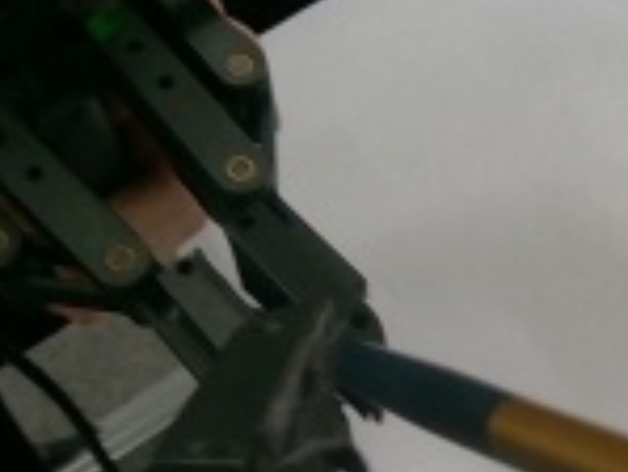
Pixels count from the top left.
Distance from the surface at (474, 229) to the surface at (410, 14)?
(a) 0.095 m
(b) 0.271 m
(c) 0.160 m
(d) 0.458 m
(c) 0.160 m

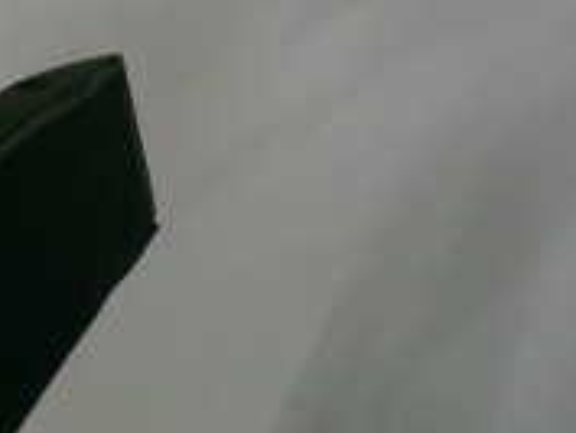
Distance from the surface at (154, 297) to the surface at (131, 281)?
0.007 m.

